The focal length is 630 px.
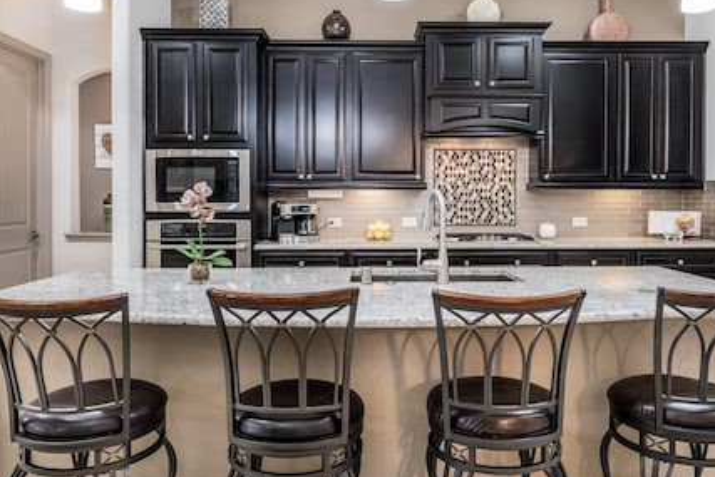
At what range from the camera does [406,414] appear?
241cm

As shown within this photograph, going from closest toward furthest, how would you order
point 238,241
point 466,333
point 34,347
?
point 466,333 < point 34,347 < point 238,241

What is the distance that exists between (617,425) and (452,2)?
393 centimetres

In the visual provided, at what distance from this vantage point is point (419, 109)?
4.78 m

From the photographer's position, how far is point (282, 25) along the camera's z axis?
5196 millimetres

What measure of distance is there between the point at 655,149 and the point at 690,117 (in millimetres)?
372

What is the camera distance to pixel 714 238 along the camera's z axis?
16.0 ft

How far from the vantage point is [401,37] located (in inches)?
204

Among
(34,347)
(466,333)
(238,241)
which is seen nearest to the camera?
(466,333)

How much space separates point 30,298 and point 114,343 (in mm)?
339

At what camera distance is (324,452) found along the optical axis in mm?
1921

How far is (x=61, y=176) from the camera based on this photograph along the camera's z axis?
5772 millimetres

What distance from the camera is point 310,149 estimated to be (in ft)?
15.8

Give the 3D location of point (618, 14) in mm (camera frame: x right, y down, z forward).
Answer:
(2213, -1902, 5176)

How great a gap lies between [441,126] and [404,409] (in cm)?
281

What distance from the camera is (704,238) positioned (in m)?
4.99

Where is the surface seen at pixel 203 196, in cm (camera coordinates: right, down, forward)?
(-66, -18, 270)

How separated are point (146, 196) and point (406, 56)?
2.19 metres

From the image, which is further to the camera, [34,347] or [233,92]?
[233,92]

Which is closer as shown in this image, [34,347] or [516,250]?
[34,347]

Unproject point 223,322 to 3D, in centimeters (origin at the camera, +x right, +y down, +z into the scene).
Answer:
(-40, 25, 190)

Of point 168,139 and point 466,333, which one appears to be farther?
point 168,139

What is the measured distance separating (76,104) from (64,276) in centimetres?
338
